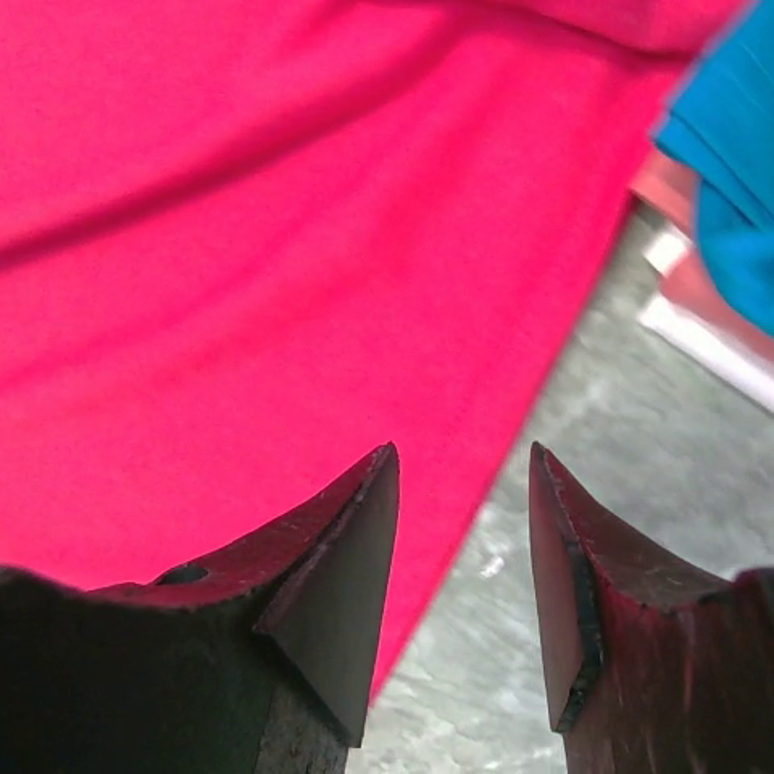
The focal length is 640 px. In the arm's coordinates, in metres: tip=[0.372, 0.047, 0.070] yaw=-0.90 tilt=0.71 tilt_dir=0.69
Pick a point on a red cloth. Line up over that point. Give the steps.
Red cloth: at (274, 237)
Going straight down, the gripper lands at: (472, 412)
Gap right in the picture ≈ -0.060 m
Gap up in the picture ≈ 0.054 m
Picture right, in the arm's axes = (cos(yaw), sin(yaw)) = (cos(-0.90), sin(-0.90)) = (0.622, -0.783)
Picture up, in the arm's axes = (-sin(yaw), cos(yaw)) = (0.783, 0.622)
Move = gap right × picture right + gap up × picture up = -0.060 × (0.622, -0.783) + 0.054 × (0.783, 0.622) = (0.005, 0.081) m
New position = tip + move = (0.372, 0.047) + (0.005, 0.081) = (0.377, 0.128) m
Distance to move = √(0.005² + 0.081²) = 0.081 m
Lined up to begin with (within 0.02 m)? 0.081 ≥ 0.02, so no
